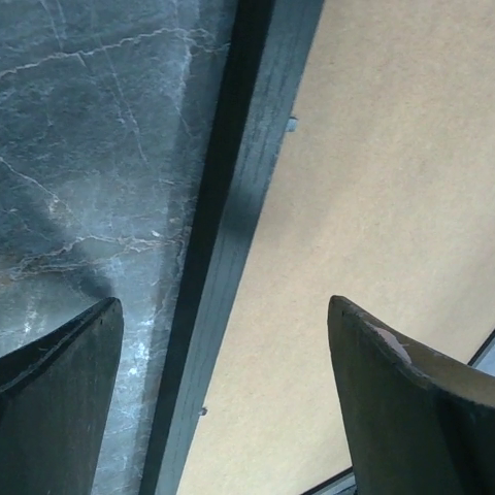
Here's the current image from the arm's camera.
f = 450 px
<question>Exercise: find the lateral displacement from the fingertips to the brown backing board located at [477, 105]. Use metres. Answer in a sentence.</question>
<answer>I need to move sideways to line up with the brown backing board located at [477, 105], and the move is 0.103 metres right.</answer>
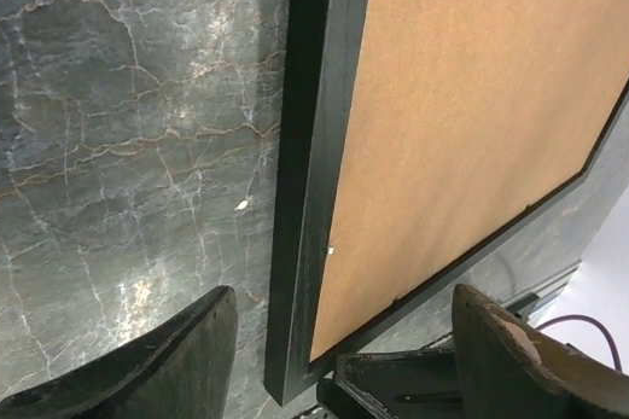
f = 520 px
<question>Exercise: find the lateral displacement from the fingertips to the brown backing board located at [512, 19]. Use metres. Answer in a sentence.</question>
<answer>I need to move sideways to line up with the brown backing board located at [512, 19], and the move is 0.070 metres right.</answer>
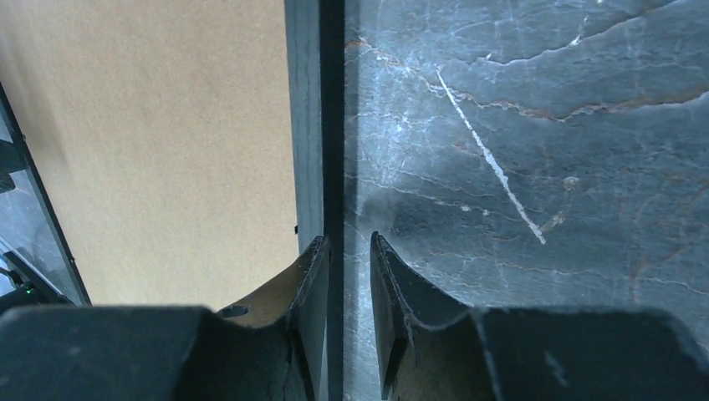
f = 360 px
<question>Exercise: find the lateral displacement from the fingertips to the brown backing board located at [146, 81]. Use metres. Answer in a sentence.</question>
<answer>I need to move sideways to line up with the brown backing board located at [146, 81], and the move is 0.114 metres left.</answer>
